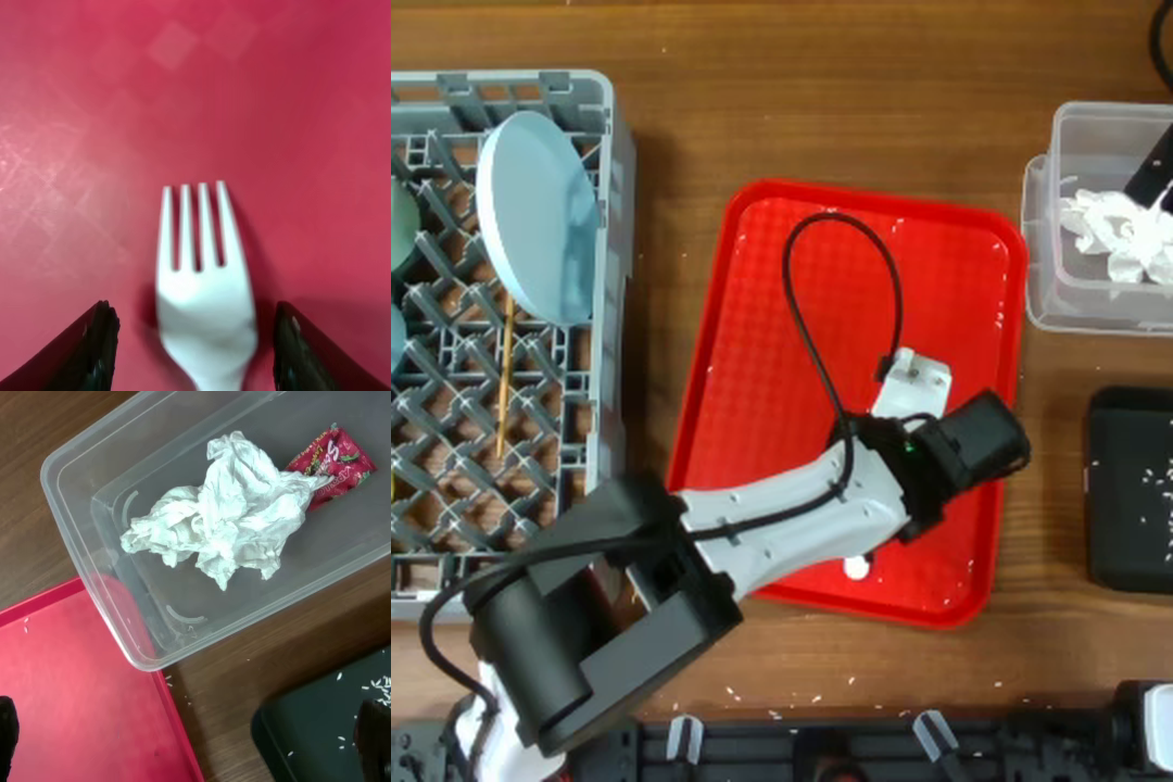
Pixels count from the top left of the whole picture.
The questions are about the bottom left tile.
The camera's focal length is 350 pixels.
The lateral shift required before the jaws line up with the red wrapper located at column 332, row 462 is 5.0 inches to the right.
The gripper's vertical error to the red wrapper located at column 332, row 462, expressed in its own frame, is 1.6 inches up.
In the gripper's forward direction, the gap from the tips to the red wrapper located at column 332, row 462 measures 10.0 inches.
